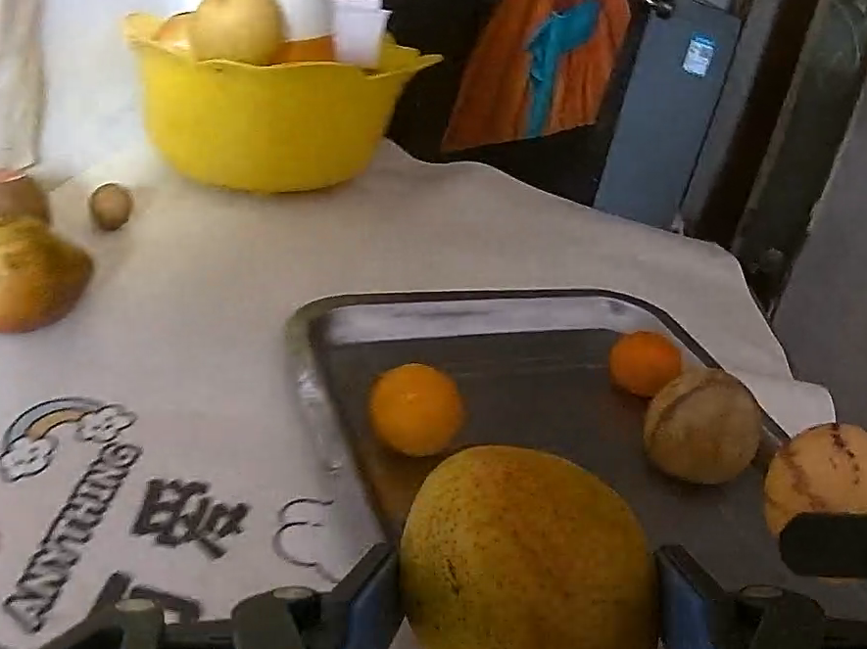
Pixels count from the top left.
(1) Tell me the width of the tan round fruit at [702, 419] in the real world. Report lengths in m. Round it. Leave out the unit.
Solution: 0.05
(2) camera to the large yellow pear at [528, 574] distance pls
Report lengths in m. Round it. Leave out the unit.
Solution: 0.13
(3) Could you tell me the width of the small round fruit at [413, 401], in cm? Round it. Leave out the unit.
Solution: 3
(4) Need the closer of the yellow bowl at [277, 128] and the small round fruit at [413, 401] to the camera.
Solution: small round fruit
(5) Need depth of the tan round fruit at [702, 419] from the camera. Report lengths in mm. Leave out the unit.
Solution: 279
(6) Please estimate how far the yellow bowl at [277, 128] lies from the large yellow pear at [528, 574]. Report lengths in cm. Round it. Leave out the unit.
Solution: 35
